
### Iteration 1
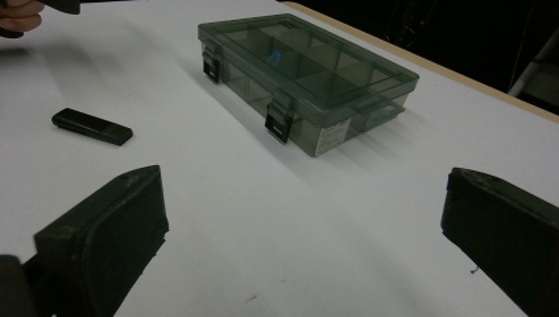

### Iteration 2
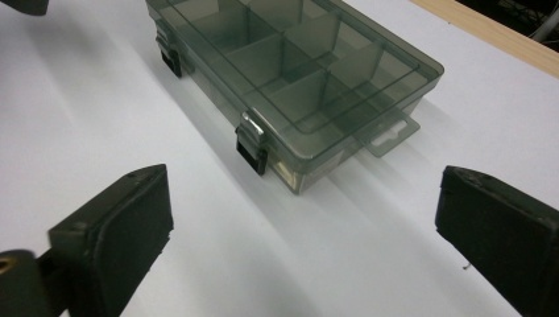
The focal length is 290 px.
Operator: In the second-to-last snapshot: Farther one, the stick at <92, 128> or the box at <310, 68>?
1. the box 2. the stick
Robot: 1.
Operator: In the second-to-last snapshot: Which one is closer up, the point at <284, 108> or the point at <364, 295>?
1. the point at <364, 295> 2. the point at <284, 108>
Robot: 1.
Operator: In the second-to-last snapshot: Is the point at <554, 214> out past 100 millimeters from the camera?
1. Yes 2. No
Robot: 2.
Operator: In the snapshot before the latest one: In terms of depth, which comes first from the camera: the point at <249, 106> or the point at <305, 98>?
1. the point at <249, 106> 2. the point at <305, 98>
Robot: 2.
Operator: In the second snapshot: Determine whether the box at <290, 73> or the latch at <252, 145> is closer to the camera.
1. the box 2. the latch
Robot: 2.
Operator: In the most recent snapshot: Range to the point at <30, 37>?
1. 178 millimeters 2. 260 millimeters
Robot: 2.
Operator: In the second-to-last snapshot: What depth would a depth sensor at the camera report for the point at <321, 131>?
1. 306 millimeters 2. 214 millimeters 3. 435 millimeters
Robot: 2.
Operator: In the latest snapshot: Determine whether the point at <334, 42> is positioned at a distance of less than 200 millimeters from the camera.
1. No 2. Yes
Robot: 1.
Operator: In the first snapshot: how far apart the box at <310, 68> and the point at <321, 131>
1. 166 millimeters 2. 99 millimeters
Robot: 2.
